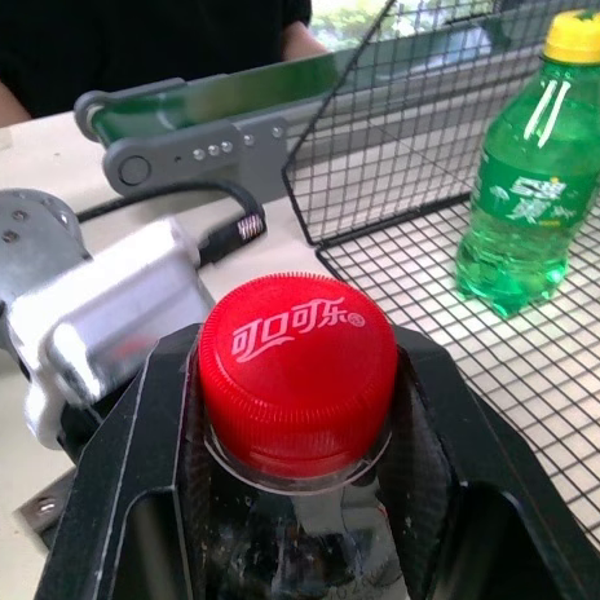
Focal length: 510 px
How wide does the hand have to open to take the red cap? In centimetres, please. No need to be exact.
Roughly 3 centimetres.
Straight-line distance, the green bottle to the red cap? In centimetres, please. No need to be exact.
Roughly 23 centimetres.
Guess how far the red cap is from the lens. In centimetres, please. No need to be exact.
Roughly 7 centimetres.
